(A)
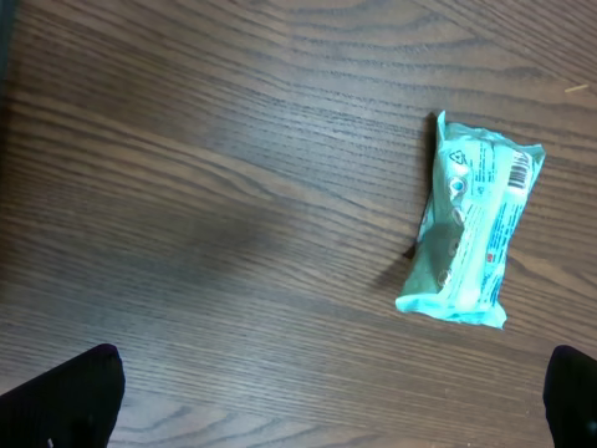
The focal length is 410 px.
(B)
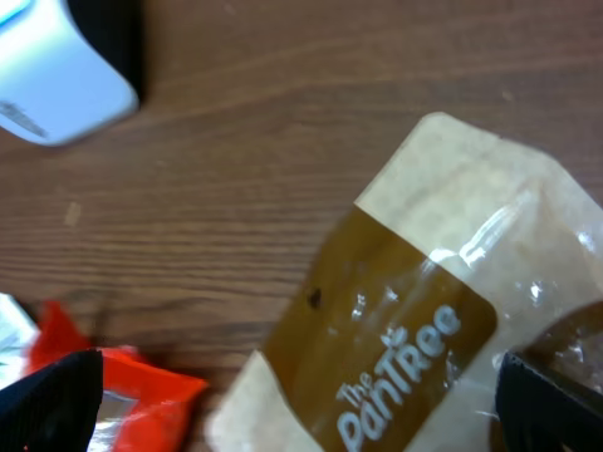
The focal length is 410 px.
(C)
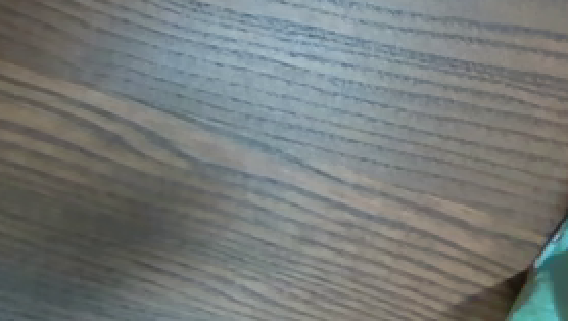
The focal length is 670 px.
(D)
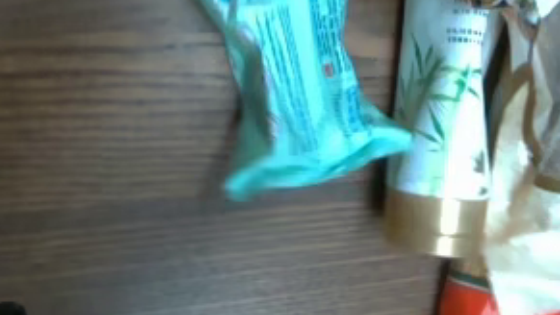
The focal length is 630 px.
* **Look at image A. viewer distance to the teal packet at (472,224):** 232 mm
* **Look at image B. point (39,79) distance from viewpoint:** 208 mm
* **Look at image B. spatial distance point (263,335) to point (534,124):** 131 mm
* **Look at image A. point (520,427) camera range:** 320 mm
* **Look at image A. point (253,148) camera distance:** 237 mm
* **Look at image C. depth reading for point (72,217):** 239 mm
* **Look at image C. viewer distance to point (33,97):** 230 mm
